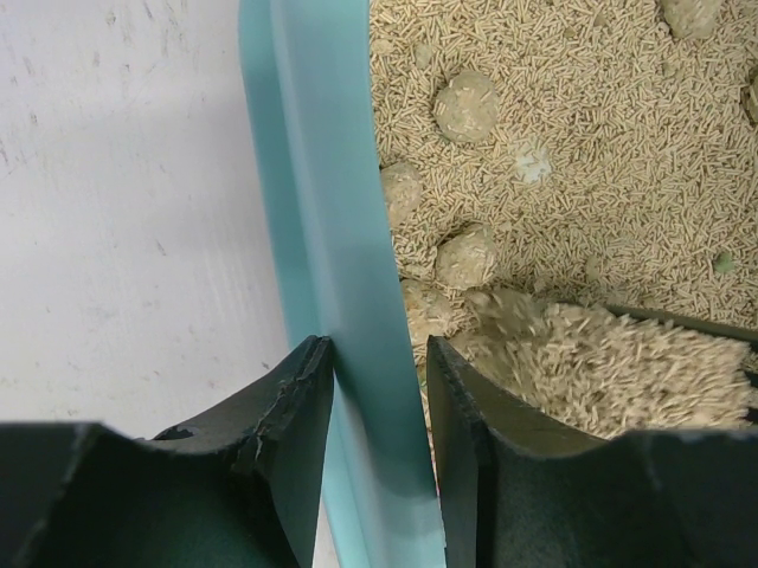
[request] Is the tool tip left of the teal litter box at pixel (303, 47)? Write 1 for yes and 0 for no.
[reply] 0
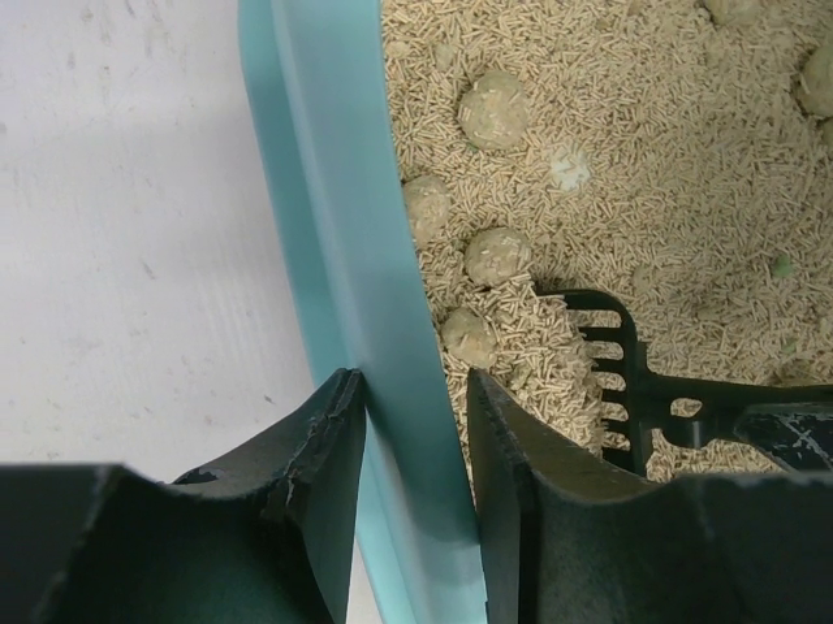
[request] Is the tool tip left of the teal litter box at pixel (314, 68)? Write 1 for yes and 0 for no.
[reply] 0
